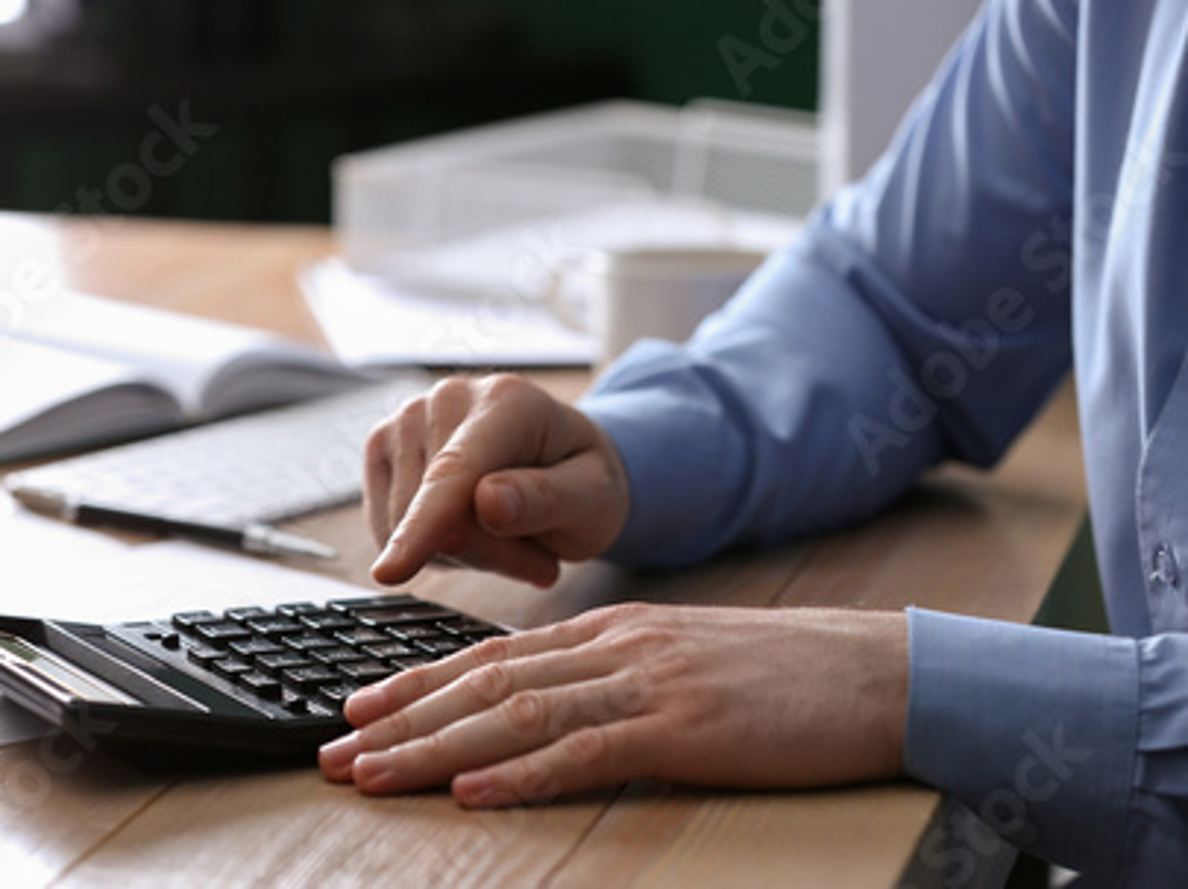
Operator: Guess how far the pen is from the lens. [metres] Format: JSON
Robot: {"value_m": 1.21}
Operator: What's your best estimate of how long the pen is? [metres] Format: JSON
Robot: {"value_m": 0.13}
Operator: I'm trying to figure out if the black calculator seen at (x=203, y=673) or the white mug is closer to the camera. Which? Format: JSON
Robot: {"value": "black calculator"}
